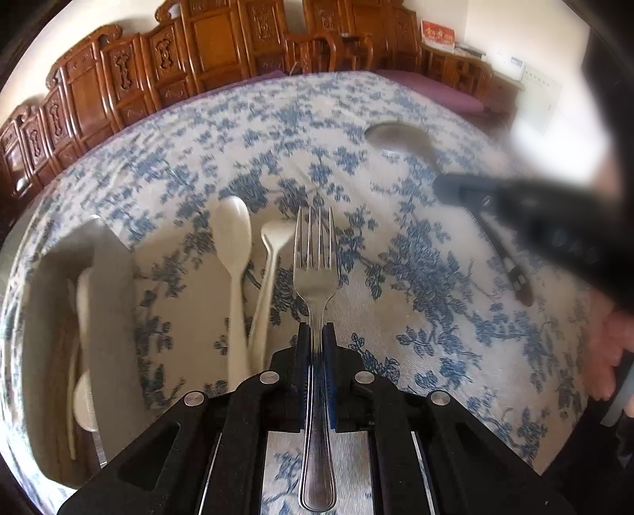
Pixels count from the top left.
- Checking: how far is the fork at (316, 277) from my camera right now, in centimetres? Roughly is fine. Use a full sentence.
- From where the picture was taken, the fork at (316, 277) is about 15cm away.
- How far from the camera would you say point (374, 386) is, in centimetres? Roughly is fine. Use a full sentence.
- The depth of point (374, 386) is 7cm.
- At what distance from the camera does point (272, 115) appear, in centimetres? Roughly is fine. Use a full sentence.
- Along the camera's viewing axis, point (272, 115) is 32cm out.
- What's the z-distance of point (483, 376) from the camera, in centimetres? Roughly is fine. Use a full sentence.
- The camera is separated from point (483, 376) by 12cm.
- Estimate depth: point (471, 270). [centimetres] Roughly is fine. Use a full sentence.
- The z-distance from the camera to point (471, 270) is 17cm.
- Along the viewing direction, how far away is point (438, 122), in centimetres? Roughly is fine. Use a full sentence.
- The z-distance from the camera to point (438, 122) is 32cm.
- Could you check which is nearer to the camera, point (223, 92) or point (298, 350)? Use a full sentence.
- Of point (223, 92) and point (298, 350), nearest the camera position is point (298, 350).
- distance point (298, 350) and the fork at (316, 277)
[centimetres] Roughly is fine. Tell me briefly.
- Straight-line distance, point (298, 350) to the fork at (316, 277): 6cm.
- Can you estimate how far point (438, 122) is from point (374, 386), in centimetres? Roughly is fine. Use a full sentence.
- The straight-line distance between point (374, 386) and point (438, 122) is 42cm.
